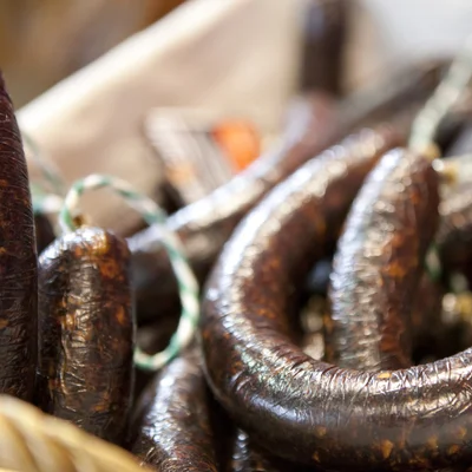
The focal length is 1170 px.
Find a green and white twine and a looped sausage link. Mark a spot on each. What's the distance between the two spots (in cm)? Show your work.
Green and white twine: pixel (170, 247), depth: about 50.7 cm
Looped sausage link: pixel (448, 384), depth: about 41.6 cm
Gap in the image plane: about 12.3 cm
Depth gap = 50.7 - 41.6 = 9.1 cm
Distance = sqrt(gap in the image plane^2 + depth gap^2) = sqrt(12.3^2 + 9.1^2) = 15.3 cm
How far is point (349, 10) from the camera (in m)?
0.744
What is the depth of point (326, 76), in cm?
72.3
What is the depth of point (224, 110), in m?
0.708
